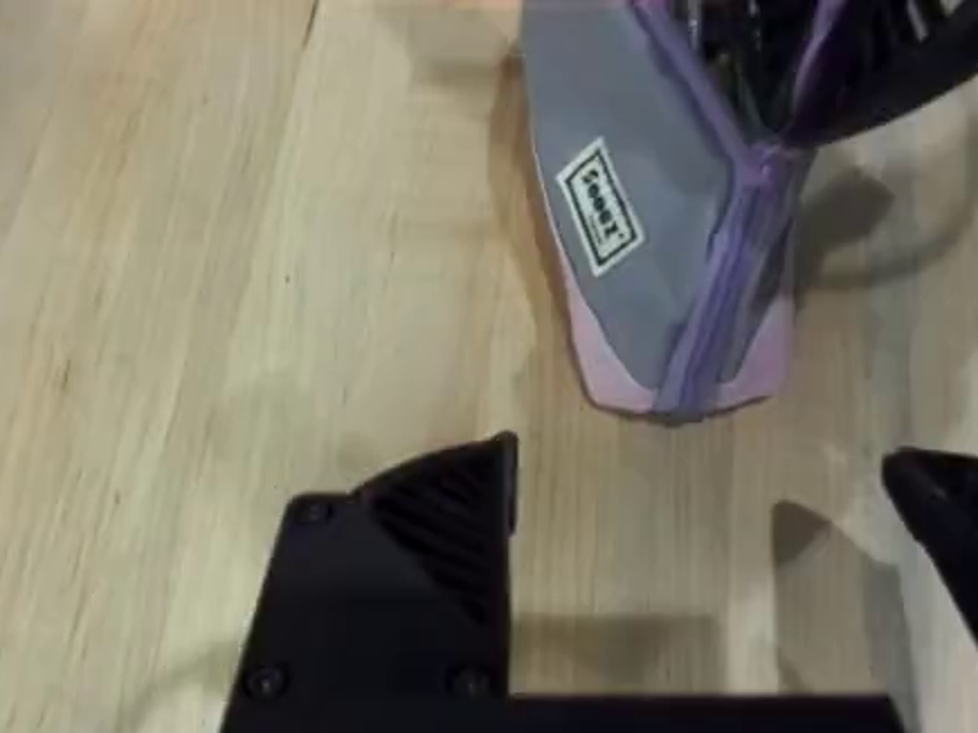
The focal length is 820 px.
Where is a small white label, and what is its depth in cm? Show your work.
Position in the image: (608, 225)
Opposite edges: (574, 218), (624, 197)
Size in the image = √((624 − 574)² + (218 − 197)²) = 54 px
True size ≈ 1.8 cm
Depth = focal length × true size / size in the image = 820 × 1.8 / 54 = 27.3 cm
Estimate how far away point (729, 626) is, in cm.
27.2
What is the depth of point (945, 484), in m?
0.18
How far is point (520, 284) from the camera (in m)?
0.31
